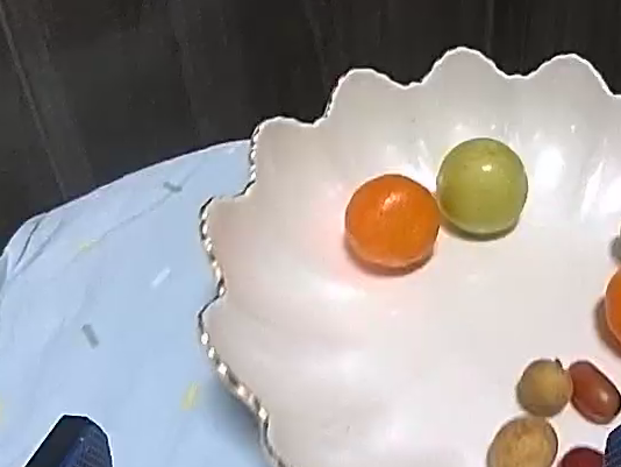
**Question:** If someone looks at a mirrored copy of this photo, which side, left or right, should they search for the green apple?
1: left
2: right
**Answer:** 1: left

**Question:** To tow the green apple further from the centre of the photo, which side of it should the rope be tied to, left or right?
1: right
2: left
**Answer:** 1: right

